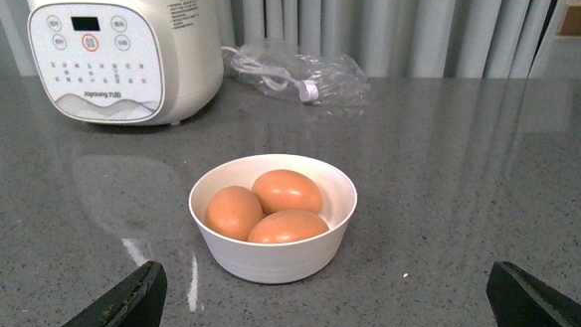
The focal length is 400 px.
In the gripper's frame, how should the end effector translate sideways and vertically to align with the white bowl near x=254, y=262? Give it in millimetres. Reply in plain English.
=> In the gripper's own frame, pointing the fingers straight at the white bowl near x=254, y=262 calls for a shift of 29 mm to the left and 94 mm down.
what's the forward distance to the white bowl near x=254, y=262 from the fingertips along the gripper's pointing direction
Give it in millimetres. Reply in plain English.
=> The along-axis distance from the fingertips to the white bowl near x=254, y=262 works out to 110 mm.
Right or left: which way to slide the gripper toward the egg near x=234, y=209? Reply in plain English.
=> To center on the egg near x=234, y=209, the arm must translate left.
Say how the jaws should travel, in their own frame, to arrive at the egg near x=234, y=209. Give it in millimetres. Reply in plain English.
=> The fingertips will meet the egg near x=234, y=209 after a gripper-frame move of 45 mm to the left, 81 mm down and 150 mm forward.
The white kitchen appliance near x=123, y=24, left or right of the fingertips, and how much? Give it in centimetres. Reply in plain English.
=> Lining my fingers up with the white kitchen appliance near x=123, y=24 takes a sideways move of 17.5 cm to the left.
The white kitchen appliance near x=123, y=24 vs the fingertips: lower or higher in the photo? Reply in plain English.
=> The white kitchen appliance near x=123, y=24 is higher in the photo.
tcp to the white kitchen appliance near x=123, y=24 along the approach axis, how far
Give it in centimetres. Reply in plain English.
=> Looking down the gripper's axis, the fingertips are behind the white kitchen appliance near x=123, y=24 by 34.9 cm.
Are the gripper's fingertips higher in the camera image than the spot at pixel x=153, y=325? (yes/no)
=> Yes.
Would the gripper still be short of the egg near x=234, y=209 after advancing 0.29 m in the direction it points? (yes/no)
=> no
